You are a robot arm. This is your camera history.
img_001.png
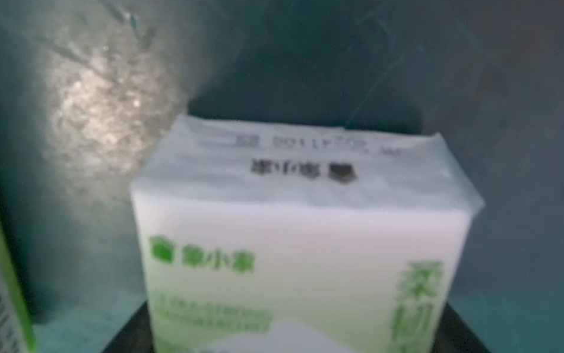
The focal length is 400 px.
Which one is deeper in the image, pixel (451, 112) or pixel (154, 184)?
pixel (451, 112)

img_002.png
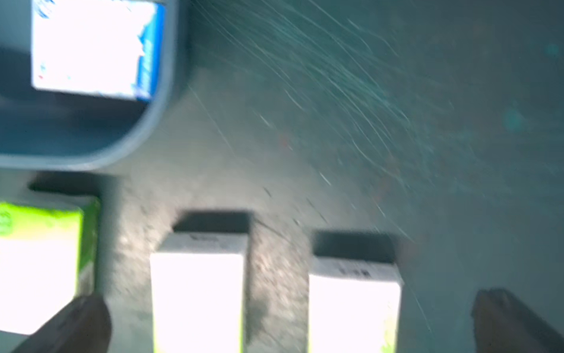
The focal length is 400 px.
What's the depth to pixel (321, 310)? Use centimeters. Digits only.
24.6

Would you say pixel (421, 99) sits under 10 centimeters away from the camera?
no

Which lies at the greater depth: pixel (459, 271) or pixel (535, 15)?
pixel (459, 271)

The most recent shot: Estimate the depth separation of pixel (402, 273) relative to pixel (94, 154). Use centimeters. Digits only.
7.5

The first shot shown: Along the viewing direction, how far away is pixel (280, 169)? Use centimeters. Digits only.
6.9

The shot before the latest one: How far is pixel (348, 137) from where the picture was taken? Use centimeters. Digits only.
7.8

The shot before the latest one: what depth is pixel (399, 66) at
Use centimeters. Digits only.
7.9

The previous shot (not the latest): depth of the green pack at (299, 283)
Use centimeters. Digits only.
6.8

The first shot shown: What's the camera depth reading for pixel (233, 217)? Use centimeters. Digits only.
6.2

